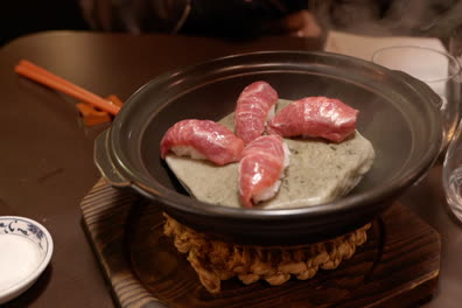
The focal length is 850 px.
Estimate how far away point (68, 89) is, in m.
0.858
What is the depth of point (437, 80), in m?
0.746
